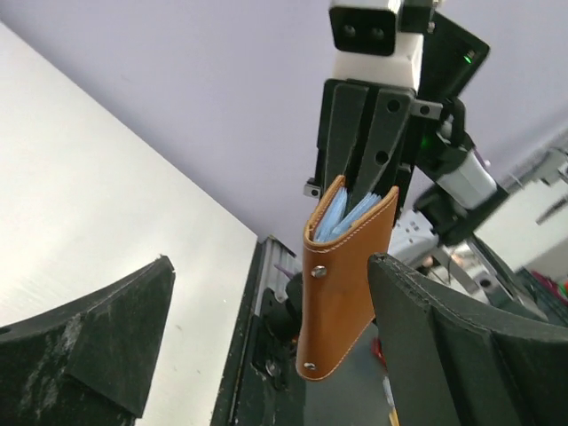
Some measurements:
From the viewpoint of this photo, pixel column 434, row 302 is 8.9 centimeters away.
The estimated depth of pixel column 361, row 363 from the camera is 79.5 centimeters.
Between pixel column 358, row 18 and pixel column 214, row 93, the one lying at greater depth is pixel column 214, row 93.
Of pixel column 65, row 234 and pixel column 90, row 172, the more remote from the camera is pixel column 90, row 172.
The estimated depth of pixel column 414, row 160 from the camera is 25.5 centimeters.
